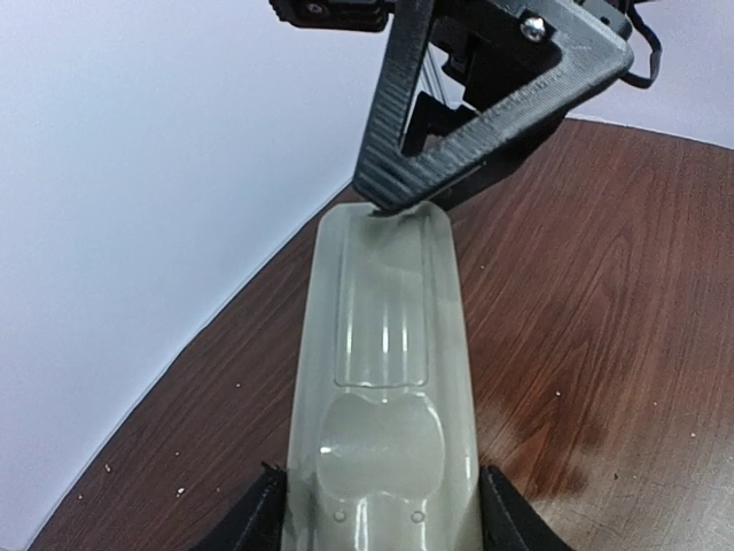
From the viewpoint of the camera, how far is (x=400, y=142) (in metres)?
0.096

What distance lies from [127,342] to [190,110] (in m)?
0.323

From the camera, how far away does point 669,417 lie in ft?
0.746

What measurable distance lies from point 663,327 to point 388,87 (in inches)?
12.70

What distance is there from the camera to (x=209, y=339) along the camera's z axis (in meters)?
0.480

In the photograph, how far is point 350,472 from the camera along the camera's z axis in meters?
0.081

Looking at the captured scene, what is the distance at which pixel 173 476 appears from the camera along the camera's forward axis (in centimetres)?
35.0

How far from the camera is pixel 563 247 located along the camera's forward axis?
0.375 meters

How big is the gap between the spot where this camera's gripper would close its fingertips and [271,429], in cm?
29.5

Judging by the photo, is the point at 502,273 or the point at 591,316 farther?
the point at 502,273

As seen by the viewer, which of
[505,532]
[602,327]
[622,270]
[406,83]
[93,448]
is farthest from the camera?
[93,448]

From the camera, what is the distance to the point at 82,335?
15.76 inches

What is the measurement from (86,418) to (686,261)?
0.765 metres

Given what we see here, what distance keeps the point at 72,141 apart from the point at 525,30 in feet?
1.579

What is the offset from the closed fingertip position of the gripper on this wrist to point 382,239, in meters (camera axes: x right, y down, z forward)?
(0.001, -0.068, 0.029)

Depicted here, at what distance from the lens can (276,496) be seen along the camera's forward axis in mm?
85

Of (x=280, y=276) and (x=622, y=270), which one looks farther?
(x=280, y=276)

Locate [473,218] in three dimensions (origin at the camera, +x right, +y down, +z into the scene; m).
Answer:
(0.117, -0.083, 0.453)

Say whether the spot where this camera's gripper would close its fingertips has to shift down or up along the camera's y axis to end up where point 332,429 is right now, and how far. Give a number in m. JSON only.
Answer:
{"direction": "up", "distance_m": 0.019}

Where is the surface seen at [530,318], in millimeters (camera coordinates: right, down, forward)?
(142, 29, 336)

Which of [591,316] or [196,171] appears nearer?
[591,316]

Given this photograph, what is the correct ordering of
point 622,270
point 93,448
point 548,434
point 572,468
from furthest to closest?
point 93,448
point 622,270
point 548,434
point 572,468

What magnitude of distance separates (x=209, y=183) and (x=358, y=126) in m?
0.286

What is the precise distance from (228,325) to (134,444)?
0.208 metres

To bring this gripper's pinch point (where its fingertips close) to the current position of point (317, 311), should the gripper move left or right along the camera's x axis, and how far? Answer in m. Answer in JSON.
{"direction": "left", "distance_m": 0.019}

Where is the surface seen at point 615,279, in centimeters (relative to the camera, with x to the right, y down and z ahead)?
(23.2, -0.7, 32.6)

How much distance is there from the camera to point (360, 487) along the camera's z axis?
0.257 ft
